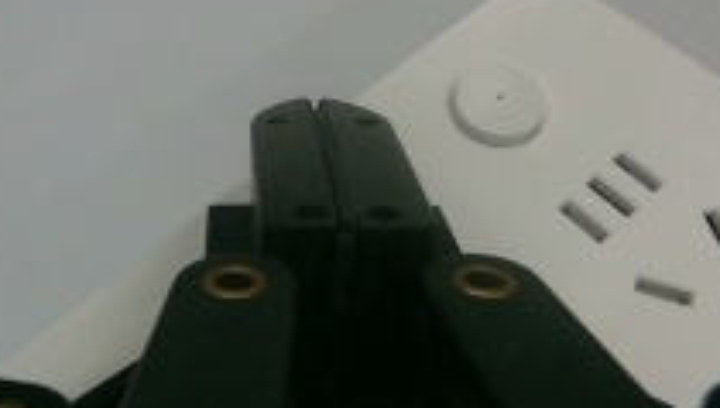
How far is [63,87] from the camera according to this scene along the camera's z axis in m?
0.164

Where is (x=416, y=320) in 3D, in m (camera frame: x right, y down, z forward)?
(0.006, 0.013, 0.082)

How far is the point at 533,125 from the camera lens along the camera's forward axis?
125mm

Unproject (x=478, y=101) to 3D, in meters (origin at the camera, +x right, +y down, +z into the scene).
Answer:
(0.019, -0.017, 0.126)

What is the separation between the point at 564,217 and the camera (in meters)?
0.118

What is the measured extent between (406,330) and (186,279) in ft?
0.088

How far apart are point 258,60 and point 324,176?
3.25 inches

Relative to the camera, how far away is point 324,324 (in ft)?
0.289

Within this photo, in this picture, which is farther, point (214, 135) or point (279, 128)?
point (214, 135)

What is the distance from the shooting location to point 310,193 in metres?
0.092

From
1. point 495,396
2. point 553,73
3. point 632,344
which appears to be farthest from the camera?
point 553,73

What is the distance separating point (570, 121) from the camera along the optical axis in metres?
0.127

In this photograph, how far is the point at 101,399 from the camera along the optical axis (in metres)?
0.072

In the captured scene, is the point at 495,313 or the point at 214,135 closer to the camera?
the point at 495,313

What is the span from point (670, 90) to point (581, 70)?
1.5 cm

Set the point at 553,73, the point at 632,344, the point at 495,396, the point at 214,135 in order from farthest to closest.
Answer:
1. the point at 214,135
2. the point at 553,73
3. the point at 632,344
4. the point at 495,396

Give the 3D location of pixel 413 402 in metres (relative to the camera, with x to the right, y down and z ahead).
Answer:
(0.006, 0.023, 0.088)

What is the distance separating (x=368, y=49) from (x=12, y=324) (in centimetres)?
9.8

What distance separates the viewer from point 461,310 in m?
0.077

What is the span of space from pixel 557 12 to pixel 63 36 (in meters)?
0.111

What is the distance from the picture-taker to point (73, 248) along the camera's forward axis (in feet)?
0.470

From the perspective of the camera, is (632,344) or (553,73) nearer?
(632,344)
